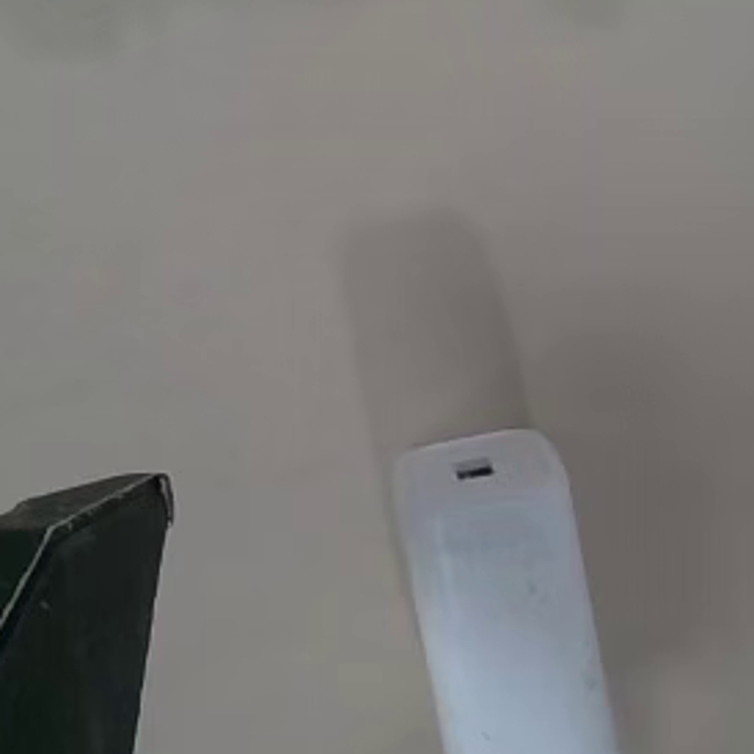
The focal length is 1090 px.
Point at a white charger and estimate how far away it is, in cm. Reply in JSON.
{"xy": [485, 502], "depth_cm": 14.7}
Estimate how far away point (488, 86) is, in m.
0.173
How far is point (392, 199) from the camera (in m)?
0.175
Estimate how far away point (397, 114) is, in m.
0.173
